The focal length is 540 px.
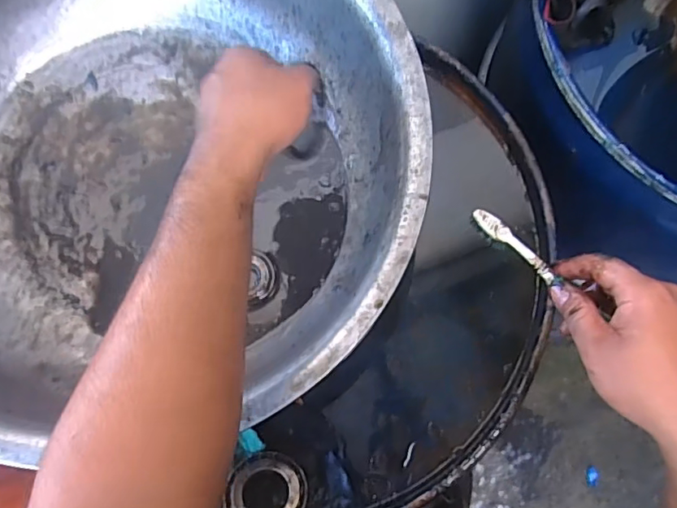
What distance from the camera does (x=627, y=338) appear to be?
321 mm

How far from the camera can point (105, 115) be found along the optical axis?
61.5 centimetres

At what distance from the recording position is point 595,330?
0.34 metres

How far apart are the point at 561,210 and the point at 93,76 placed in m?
0.57

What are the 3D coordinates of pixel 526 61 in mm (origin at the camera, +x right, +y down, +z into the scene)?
(224, -227, 642)

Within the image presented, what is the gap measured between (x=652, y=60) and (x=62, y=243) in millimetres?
675

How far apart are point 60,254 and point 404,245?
36.3 cm

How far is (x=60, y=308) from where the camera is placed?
0.56 m

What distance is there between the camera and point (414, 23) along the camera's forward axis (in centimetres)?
88.8

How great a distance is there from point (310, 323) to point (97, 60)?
14.76 inches

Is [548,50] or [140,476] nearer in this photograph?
[140,476]

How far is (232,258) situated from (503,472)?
46.24 inches

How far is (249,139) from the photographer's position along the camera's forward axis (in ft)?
1.17

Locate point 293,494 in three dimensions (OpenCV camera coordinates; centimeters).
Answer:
(-3.8, 21.3, 47.3)

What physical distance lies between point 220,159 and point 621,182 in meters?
0.45

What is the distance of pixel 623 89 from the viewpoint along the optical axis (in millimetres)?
642

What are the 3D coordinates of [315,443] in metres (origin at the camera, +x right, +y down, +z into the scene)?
(-0.020, 0.182, 0.514)

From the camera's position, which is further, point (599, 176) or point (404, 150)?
point (599, 176)

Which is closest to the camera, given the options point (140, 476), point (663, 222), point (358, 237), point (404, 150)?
point (140, 476)

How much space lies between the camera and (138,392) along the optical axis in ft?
0.93

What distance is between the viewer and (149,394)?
0.927 feet

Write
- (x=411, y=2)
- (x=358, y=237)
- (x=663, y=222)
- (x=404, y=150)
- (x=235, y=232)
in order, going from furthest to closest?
(x=411, y=2) > (x=663, y=222) > (x=358, y=237) > (x=404, y=150) > (x=235, y=232)

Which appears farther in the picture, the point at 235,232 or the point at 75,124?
the point at 75,124
